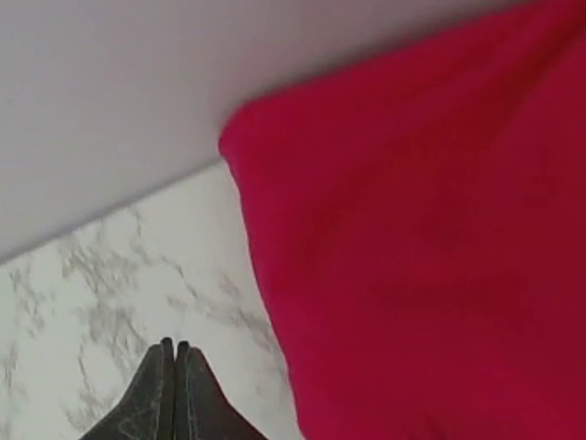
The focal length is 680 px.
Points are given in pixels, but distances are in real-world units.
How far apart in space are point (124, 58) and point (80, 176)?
87mm

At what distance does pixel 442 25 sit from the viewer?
29.3cm

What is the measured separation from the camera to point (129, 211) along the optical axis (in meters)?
0.351

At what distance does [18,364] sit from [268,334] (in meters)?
0.148

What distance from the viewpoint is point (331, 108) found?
11.43 inches

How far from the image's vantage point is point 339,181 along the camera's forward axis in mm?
281

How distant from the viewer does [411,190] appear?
10.93 inches

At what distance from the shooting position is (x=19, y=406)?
1.132ft

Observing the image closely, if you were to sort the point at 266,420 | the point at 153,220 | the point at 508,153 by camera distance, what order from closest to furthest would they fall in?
the point at 508,153 < the point at 266,420 < the point at 153,220

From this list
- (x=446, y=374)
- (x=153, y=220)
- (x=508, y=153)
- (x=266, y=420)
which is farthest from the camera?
(x=153, y=220)

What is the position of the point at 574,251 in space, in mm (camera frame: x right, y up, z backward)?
(98, -12, -258)

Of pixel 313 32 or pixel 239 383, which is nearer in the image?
pixel 313 32

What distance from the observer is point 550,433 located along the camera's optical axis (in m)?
0.244

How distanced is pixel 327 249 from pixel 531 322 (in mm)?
77

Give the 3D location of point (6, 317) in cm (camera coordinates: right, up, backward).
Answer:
(-16.1, -5.5, -36.2)

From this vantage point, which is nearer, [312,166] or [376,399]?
[376,399]

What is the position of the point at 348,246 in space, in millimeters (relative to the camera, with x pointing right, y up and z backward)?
(21, -10, -270)

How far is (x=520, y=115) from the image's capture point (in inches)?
10.85

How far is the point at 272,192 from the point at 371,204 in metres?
0.040

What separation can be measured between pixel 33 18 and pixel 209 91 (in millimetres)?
86

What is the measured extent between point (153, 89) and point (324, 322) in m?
0.113

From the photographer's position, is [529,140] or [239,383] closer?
[529,140]

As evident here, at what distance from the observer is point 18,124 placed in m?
0.262
